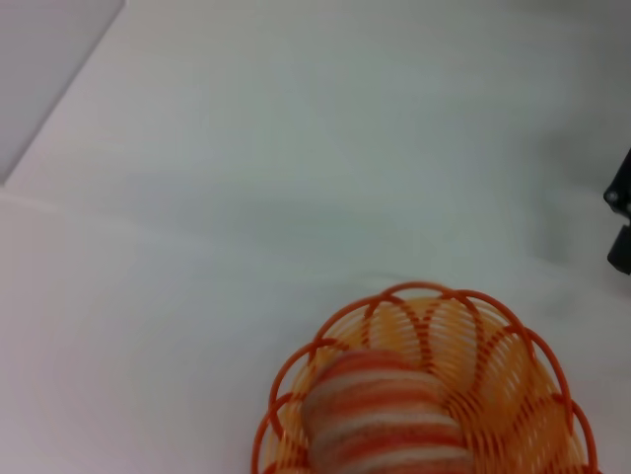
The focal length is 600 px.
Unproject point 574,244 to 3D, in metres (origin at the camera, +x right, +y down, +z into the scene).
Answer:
(0.146, 0.002, 0.333)

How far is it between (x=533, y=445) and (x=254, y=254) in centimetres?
17.7

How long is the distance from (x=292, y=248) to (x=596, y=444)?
18.2 centimetres

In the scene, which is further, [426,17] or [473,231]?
[426,17]

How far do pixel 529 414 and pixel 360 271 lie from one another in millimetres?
117

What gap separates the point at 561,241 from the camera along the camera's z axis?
0.335 m

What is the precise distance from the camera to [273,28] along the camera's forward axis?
1.538ft

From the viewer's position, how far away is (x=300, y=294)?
33.2cm

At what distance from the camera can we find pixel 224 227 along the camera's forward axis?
364mm

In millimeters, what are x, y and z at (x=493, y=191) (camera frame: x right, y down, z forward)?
(110, -29, 359)

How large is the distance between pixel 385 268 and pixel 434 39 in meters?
0.198

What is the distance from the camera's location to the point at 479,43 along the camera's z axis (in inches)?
17.07

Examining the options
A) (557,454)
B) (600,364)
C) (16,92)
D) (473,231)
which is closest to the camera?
(557,454)

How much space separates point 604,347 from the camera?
0.980 ft

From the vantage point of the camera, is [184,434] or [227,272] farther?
[227,272]

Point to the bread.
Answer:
[381, 424]

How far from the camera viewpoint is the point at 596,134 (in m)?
0.375

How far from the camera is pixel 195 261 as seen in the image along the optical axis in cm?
35.2
